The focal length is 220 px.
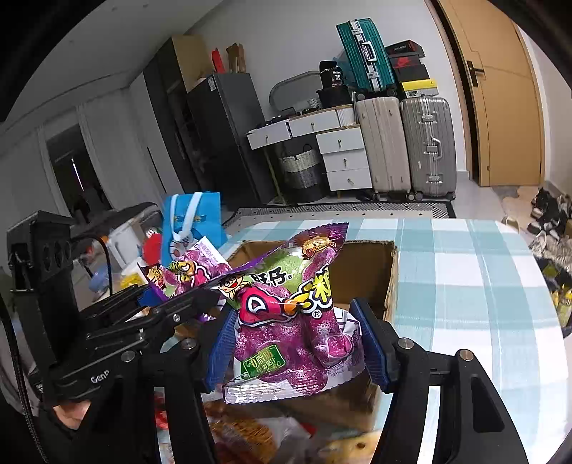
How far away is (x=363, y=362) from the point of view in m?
0.092

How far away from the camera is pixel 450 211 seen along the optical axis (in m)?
1.494

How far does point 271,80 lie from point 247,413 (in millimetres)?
3163

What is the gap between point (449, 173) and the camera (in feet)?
4.782

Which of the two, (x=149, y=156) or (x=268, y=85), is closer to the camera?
(x=268, y=85)

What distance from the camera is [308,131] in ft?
6.897

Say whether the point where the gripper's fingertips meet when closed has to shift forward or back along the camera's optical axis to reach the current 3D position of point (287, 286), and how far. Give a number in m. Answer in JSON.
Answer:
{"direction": "back", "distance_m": 0.023}

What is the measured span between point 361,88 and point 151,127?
327.2 centimetres

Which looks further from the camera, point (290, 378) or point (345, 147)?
point (345, 147)

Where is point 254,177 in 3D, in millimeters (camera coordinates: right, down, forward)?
(-530, -879, 2671)

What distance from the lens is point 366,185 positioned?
2.133 meters

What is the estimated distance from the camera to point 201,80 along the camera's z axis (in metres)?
2.066

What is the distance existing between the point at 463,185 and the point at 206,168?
3.323m

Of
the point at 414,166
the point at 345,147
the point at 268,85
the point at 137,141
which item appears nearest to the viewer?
the point at 414,166

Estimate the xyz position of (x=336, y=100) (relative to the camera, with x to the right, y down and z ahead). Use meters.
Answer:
(0.393, -1.448, 1.796)

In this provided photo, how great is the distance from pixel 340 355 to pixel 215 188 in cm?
331.9

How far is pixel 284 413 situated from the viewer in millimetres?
163

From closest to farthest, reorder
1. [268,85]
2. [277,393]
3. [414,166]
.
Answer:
[277,393] < [414,166] < [268,85]

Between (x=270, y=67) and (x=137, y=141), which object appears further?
(x=137, y=141)

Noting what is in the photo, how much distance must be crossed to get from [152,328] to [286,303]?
0.085 meters

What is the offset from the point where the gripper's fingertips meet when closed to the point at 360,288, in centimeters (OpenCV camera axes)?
(8.2, 1.7, 14.3)

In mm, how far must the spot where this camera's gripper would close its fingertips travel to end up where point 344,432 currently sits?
165

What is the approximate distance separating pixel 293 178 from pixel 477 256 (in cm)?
234.9

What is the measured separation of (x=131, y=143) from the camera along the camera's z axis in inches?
103.94

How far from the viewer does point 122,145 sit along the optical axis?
251.5cm

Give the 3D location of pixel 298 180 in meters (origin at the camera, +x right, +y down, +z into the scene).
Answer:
(0.026, -0.766, 2.455)

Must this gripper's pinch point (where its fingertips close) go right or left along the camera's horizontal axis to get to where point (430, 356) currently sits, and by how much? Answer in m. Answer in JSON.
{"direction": "right", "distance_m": 0.051}
